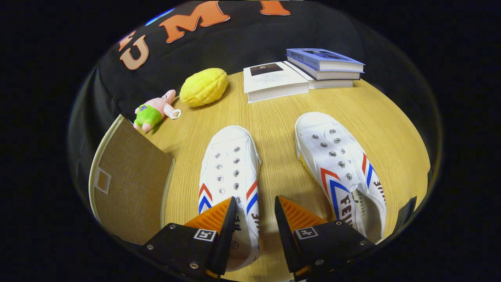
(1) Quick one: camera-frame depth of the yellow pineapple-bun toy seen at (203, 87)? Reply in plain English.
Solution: Maybe 0.297 meters.
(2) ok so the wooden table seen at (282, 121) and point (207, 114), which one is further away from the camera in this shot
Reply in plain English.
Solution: It's point (207, 114).
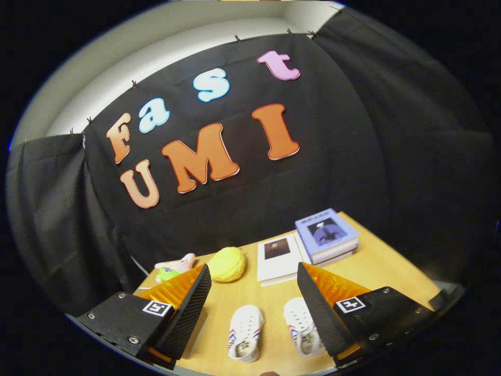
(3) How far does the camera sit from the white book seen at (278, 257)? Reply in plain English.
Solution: It's 0.557 meters away.
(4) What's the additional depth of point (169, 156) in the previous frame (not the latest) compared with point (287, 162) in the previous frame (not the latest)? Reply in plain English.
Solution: It's 0.050 meters farther away.
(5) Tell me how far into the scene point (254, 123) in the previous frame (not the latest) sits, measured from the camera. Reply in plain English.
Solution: Somewhere near 0.262 meters.
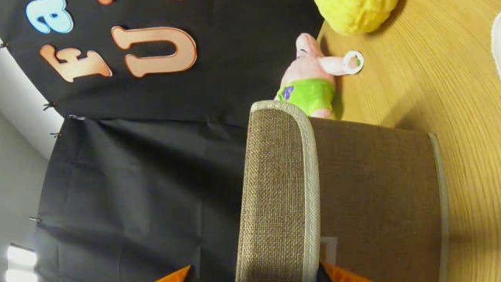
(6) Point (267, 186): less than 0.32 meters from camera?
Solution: yep
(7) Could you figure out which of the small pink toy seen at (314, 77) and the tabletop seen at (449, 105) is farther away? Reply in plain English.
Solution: The small pink toy, I'd say.
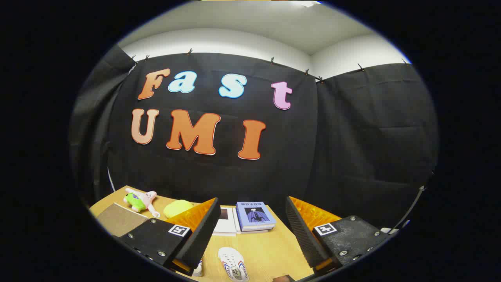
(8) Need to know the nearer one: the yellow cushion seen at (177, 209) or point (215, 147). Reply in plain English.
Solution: It's the yellow cushion seen at (177, 209).
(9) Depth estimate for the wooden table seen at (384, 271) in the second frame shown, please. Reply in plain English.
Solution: I'd say 0.294 meters.
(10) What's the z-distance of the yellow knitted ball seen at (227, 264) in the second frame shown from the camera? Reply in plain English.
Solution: 0.528 meters or so.
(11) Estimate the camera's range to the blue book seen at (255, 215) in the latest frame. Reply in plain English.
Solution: Roughly 0.521 meters from the viewpoint.
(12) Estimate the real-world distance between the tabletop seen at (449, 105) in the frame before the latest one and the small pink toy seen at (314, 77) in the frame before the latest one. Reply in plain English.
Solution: The distance is about 0.289 meters.
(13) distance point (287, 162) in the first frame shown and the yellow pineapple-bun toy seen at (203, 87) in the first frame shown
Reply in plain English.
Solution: It comes to 0.304 meters.
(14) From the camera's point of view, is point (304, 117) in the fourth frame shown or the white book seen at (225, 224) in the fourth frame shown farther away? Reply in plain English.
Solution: Point (304, 117) in the fourth frame shown is more distant.
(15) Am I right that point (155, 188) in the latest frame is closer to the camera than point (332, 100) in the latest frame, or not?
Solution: yep
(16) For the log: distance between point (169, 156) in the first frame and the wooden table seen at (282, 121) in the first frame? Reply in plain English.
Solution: approx 0.255 meters
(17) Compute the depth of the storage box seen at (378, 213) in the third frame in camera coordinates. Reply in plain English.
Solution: Looks like 0.176 meters.
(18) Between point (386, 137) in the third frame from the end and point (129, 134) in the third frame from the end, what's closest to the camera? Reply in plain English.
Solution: The closer one is point (386, 137) in the third frame from the end.
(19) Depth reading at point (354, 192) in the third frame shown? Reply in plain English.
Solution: The camera is 0.180 meters from point (354, 192) in the third frame shown.
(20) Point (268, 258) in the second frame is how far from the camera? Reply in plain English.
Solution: Point (268, 258) in the second frame sits about 0.568 meters away.
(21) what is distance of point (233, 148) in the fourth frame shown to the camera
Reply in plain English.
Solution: 0.848 meters or so.
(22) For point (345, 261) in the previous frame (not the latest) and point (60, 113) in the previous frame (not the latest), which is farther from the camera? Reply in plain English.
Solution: That would be point (60, 113) in the previous frame (not the latest).
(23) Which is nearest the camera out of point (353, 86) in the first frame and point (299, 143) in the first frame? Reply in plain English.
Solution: Point (299, 143) in the first frame.
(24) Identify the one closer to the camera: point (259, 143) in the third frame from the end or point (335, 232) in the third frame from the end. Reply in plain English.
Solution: It's point (335, 232) in the third frame from the end.
